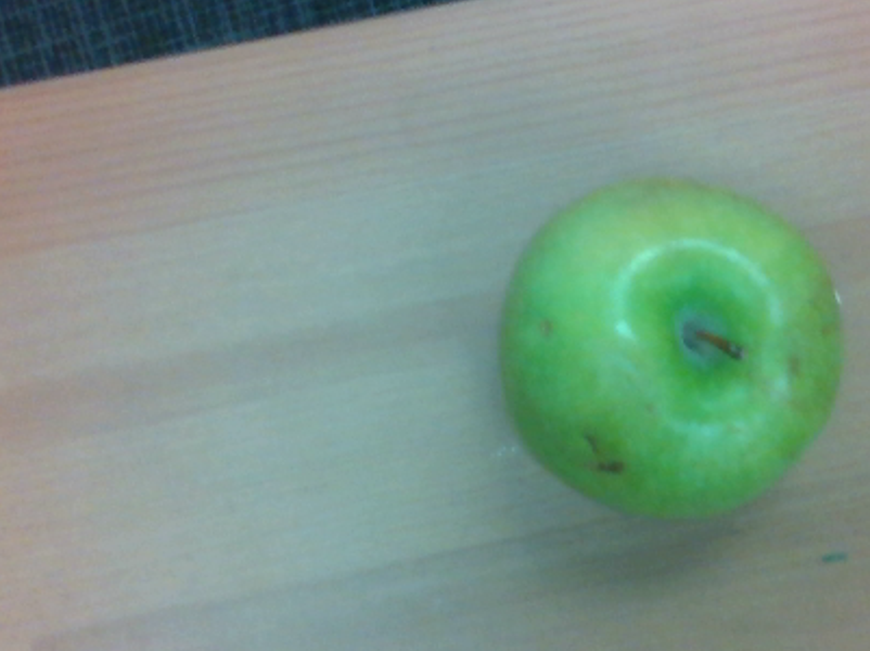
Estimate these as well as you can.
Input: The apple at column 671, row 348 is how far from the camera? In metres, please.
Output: Around 0.259 metres.
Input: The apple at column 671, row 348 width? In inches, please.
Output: Around 2.8 inches.
